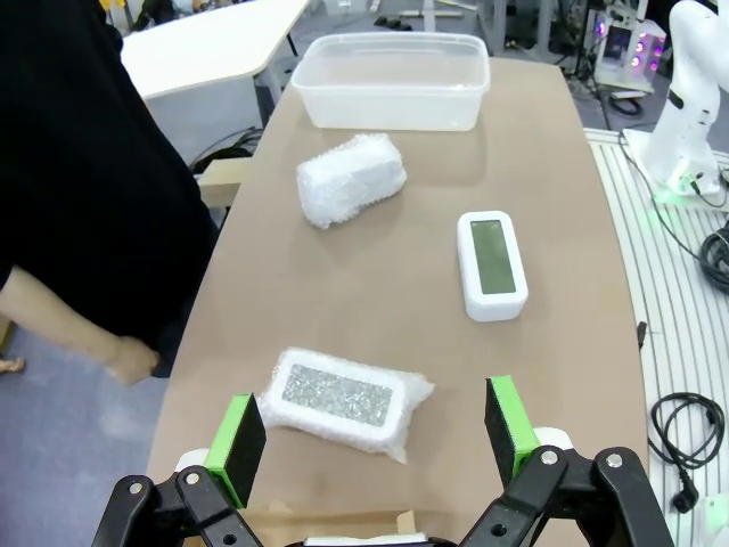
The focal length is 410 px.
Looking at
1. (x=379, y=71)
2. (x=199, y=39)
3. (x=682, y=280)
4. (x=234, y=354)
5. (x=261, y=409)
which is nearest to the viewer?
(x=261, y=409)

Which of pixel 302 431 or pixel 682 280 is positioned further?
pixel 682 280

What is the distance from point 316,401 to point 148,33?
62.15 inches

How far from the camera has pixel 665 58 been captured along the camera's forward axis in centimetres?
215.3

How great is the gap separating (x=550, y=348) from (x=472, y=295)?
0.12 metres

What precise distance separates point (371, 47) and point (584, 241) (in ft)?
1.76

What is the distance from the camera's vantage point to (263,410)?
15.94 inches

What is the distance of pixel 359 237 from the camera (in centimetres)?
57.7

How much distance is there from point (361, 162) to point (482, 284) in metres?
0.23

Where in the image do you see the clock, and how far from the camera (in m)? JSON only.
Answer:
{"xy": [493, 262], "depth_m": 0.481}

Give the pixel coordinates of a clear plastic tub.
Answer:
(393, 80)

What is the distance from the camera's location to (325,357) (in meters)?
0.43

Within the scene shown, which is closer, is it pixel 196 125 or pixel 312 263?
pixel 312 263

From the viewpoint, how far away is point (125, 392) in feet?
4.87

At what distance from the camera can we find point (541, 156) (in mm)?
629

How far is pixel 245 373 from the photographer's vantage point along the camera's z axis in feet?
1.60

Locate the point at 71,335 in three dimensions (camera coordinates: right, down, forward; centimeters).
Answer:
(-43.8, 8.1, 50.0)

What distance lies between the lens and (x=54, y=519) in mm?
1186

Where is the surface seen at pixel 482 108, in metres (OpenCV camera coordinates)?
(0.214, -0.319, 0.707)
